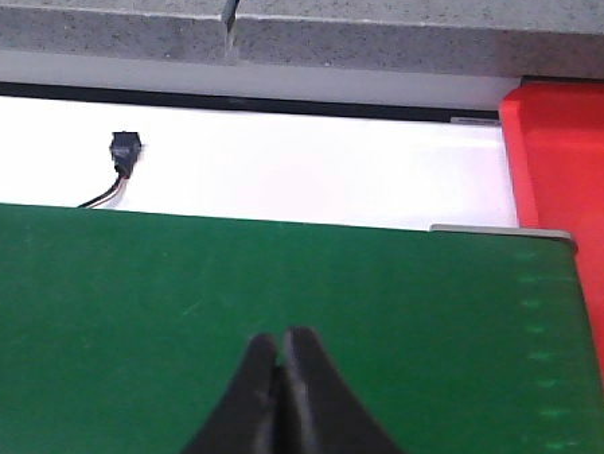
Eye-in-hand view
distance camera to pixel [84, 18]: 48.5 cm
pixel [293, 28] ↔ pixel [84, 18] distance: 15.7 cm
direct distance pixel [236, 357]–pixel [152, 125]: 27.4 cm
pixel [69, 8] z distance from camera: 48.4 cm
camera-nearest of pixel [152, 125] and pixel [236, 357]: pixel [236, 357]
